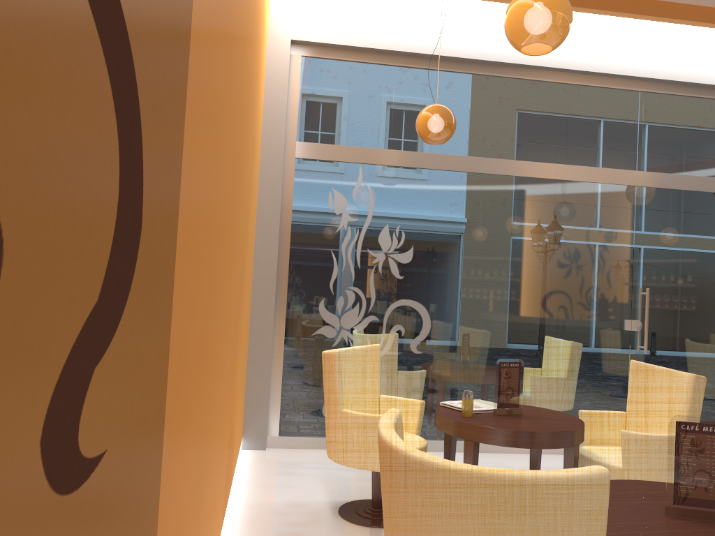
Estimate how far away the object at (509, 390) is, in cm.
373.8
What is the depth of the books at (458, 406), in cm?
388.4
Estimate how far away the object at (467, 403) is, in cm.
360.2
